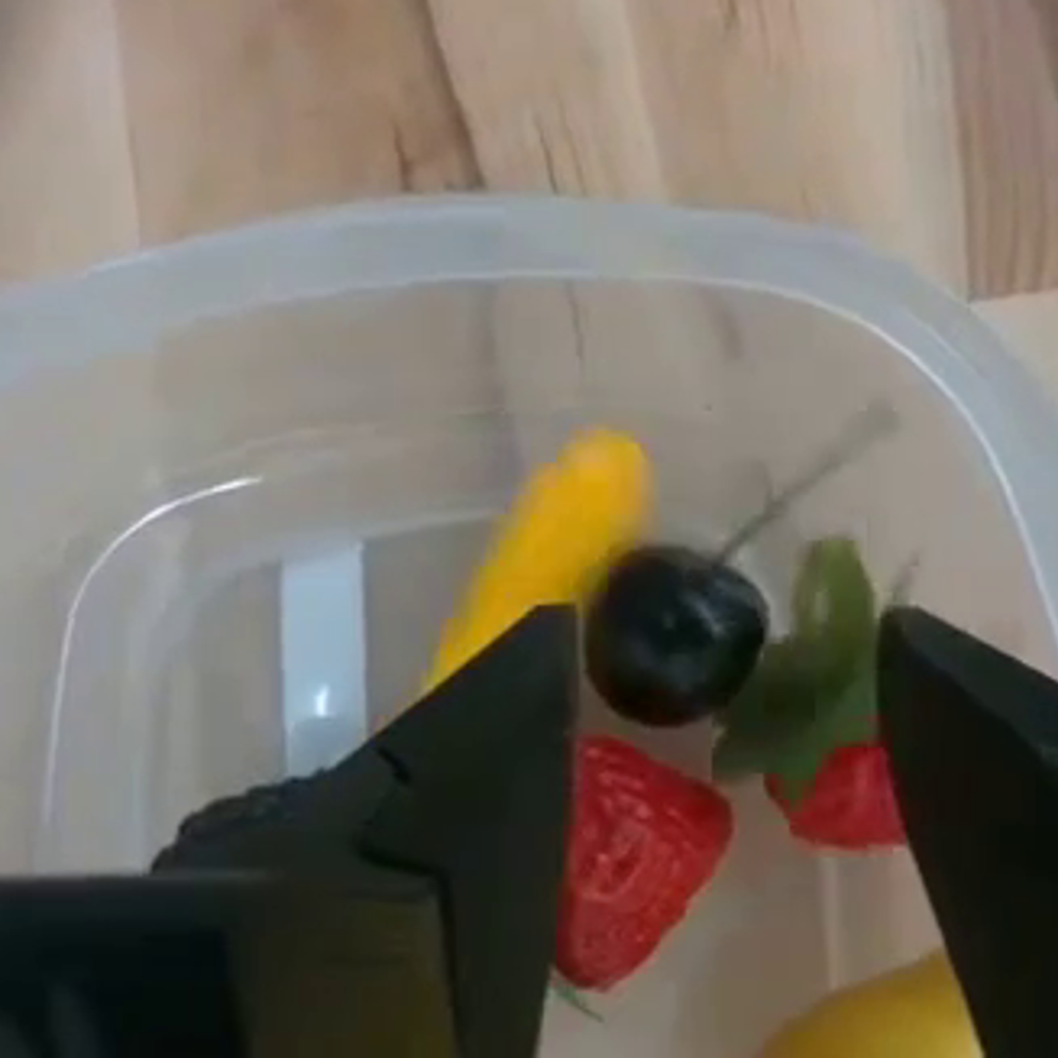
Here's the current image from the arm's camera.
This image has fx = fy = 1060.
[request] If you crop this photo a little at a time from the top edge, which of the dark cherry at (677, 616) or the red berry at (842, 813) gets cut off first?
[reply] the dark cherry
[request] To find the red berry in a copy of this photo flipped top-to-bottom, should you look on the left or right?
[reply] right
[request] Is it true that the red berry is anywhere but the left half of the image?
[reply] yes
[request] In standard image coordinates, where y grows downward, which of the dark cherry at (677, 616) or the red berry has the larger y value?
[reply] the red berry
